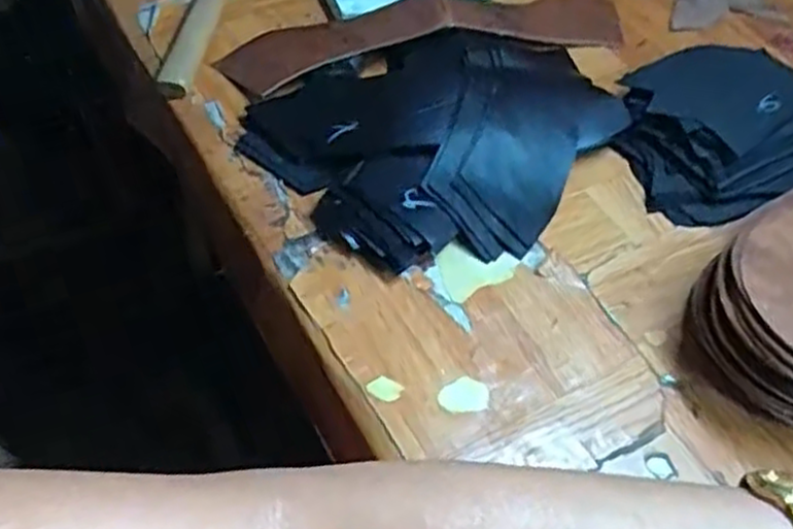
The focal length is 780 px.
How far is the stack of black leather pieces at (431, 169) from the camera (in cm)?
54.3
